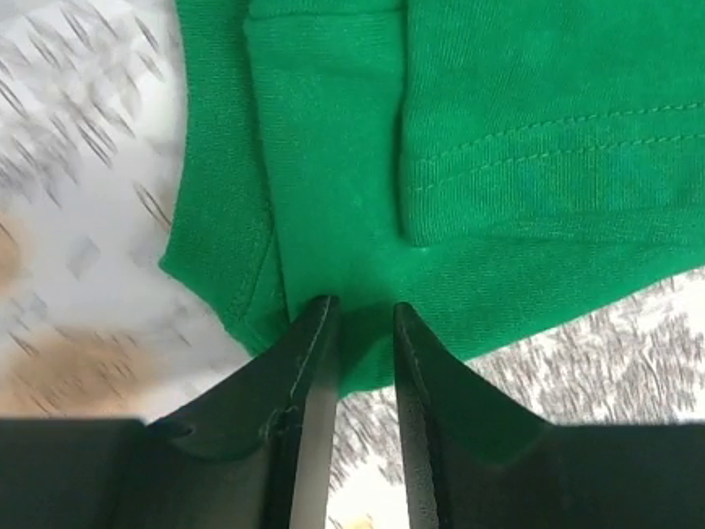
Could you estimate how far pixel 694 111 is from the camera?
14.8cm

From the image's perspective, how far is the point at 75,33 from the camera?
113mm

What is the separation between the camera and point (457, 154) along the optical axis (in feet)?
0.445

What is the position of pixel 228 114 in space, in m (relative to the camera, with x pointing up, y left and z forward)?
(0.029, 0.024, 0.124)

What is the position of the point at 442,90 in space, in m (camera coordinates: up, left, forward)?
(0.036, -0.019, 0.129)

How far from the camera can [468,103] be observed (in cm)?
13.2

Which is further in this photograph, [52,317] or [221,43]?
[52,317]

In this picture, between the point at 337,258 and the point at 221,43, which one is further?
the point at 337,258

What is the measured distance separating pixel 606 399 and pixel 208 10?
0.158 metres

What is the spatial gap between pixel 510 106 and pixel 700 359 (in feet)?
0.374

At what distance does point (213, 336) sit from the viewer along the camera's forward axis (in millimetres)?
153

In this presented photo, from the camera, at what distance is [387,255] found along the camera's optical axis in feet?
0.475

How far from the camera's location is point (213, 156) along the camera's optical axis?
0.419 ft

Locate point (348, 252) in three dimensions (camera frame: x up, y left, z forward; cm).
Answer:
(0.3, 0.1, 14.1)

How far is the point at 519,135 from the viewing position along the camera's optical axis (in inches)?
5.47

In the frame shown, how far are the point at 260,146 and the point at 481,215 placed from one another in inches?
2.06

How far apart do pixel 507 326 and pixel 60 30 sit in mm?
120

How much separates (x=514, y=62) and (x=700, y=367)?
125mm

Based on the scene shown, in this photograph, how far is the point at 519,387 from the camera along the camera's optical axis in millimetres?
183
